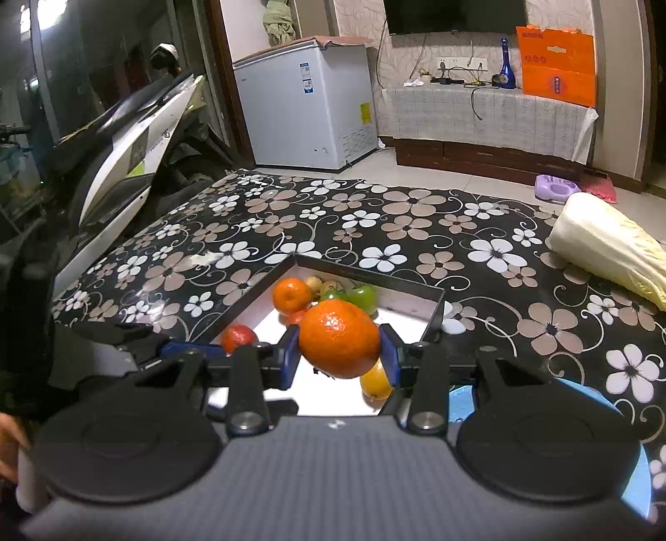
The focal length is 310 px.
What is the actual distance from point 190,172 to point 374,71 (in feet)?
4.88

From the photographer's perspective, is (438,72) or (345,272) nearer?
(345,272)

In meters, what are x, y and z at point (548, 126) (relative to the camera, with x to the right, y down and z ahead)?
(1.056, -0.651, 1.184)

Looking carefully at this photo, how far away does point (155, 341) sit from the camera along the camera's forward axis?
0.633 feet

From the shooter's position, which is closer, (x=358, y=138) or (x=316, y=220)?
(x=316, y=220)

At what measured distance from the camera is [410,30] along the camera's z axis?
1599mm

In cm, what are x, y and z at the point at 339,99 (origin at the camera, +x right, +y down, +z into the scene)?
(1.0, -96.5, 173.9)

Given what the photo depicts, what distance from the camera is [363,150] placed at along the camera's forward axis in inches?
81.48

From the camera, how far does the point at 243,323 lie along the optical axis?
294 mm

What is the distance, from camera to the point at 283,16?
1.87 metres

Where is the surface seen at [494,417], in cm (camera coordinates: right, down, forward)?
(3.3, 3.4, 5.2)

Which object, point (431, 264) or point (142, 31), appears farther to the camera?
point (142, 31)

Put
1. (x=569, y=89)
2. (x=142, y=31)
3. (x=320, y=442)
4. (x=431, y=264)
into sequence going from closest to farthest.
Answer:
(x=320, y=442)
(x=431, y=264)
(x=569, y=89)
(x=142, y=31)

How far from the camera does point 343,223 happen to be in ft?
1.52

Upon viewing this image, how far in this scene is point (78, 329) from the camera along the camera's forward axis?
150 mm

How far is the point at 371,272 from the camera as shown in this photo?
288mm

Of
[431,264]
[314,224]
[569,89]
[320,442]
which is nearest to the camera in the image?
[320,442]

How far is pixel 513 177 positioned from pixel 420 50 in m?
1.05

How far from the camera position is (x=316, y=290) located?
321 millimetres

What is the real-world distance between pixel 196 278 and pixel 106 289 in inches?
7.78

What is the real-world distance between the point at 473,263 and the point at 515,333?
11.0 centimetres

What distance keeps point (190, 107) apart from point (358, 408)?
130.1 centimetres

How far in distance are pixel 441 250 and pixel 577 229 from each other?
173mm
